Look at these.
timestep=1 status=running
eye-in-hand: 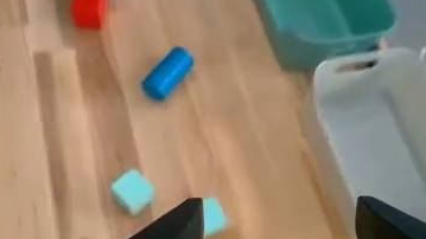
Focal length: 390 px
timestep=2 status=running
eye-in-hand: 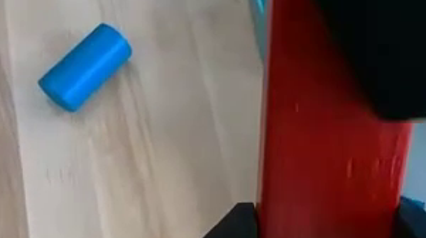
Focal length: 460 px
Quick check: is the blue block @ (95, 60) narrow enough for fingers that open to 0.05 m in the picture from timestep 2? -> yes
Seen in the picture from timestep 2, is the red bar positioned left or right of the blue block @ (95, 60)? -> right
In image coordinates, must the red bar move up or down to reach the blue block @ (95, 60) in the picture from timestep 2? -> up
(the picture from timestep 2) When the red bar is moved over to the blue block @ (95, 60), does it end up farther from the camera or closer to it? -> farther
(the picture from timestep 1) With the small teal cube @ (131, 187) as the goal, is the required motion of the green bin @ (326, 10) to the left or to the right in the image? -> left
